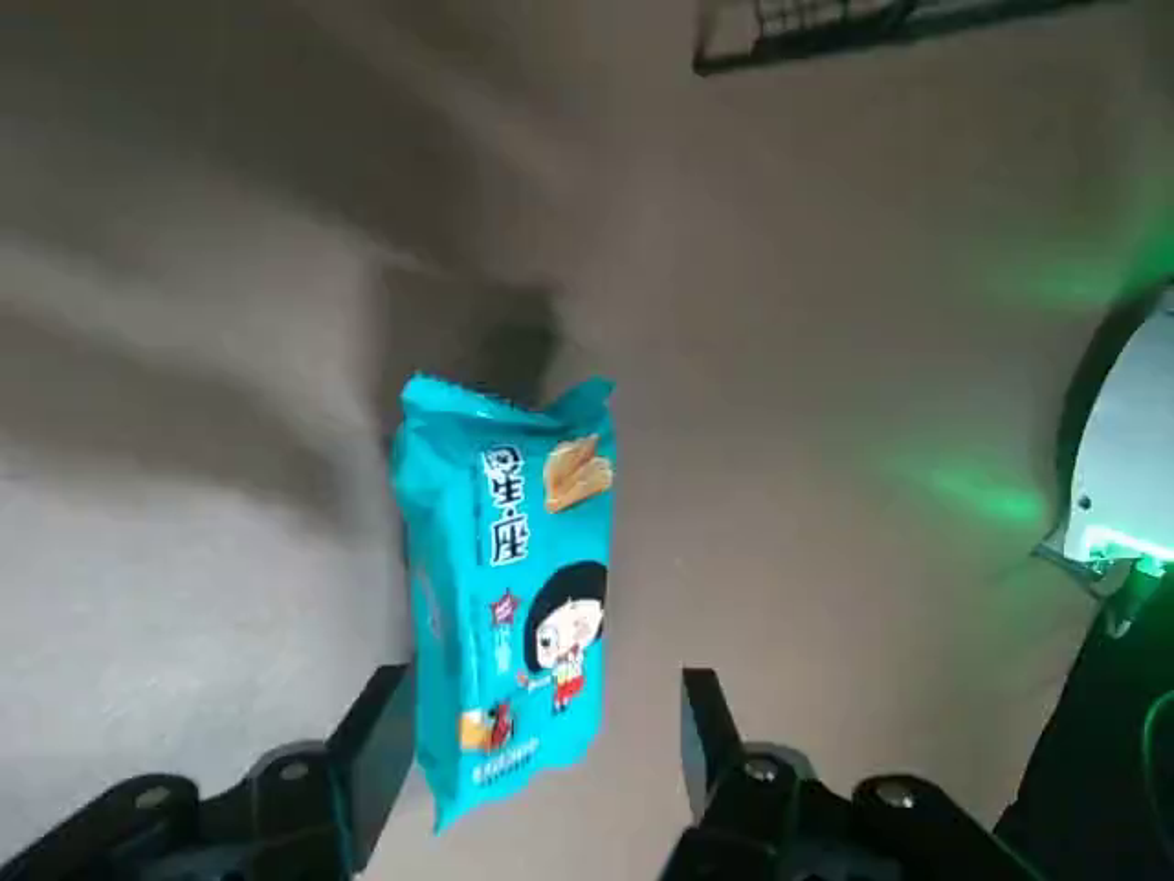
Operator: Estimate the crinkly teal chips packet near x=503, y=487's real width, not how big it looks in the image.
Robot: 49 millimetres
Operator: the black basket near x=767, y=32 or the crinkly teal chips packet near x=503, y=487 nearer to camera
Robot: The crinkly teal chips packet
